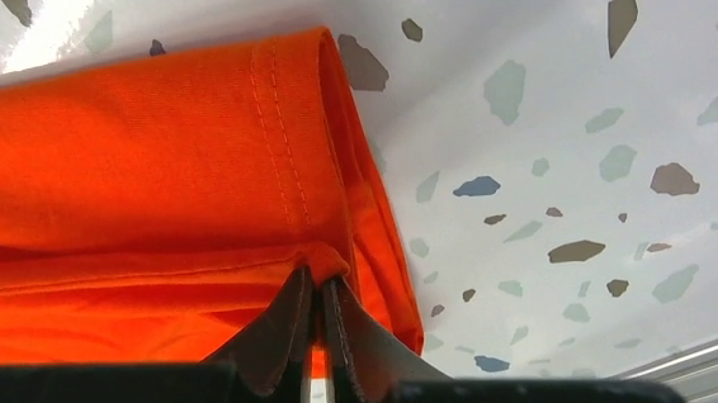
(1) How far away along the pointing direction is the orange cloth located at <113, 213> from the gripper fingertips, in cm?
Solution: 2.7
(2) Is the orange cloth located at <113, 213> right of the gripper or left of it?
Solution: left
